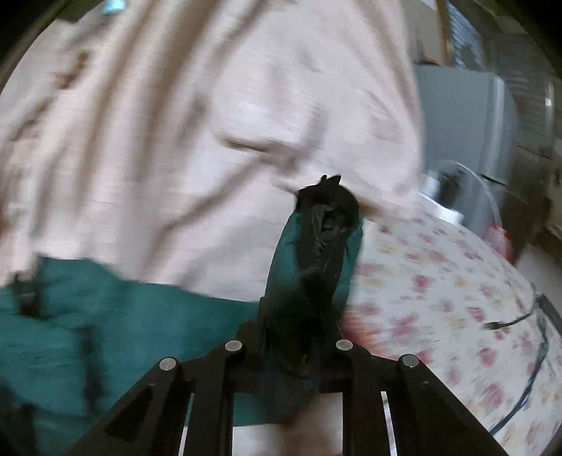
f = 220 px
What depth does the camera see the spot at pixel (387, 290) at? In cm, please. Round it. 27 centimeters.
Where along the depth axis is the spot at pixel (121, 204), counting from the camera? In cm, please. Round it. 25 centimeters.
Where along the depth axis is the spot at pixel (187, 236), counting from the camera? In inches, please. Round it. 11 inches.
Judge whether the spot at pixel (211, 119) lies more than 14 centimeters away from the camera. Yes.
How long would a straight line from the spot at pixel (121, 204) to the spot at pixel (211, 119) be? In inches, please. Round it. 7 inches.
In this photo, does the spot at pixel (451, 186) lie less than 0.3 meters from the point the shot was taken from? No.
